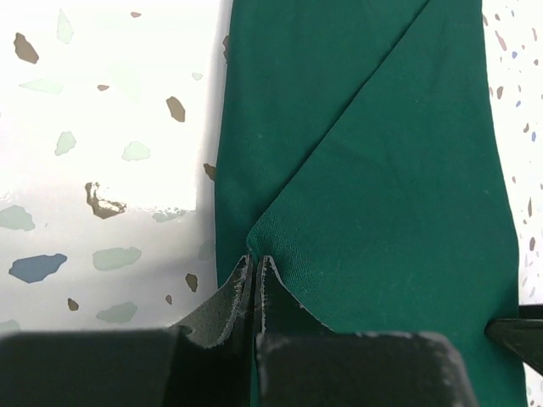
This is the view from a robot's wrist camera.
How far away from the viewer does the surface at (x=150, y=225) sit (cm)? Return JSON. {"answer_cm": 16.4}
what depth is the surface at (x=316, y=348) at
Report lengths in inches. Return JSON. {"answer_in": 1.3}
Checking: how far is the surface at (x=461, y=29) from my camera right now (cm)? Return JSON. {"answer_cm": 30.8}
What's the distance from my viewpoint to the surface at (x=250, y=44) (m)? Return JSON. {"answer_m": 0.191}
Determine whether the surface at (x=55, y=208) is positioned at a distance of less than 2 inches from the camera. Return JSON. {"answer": false}
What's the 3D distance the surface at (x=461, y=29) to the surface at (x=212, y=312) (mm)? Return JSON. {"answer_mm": 352}
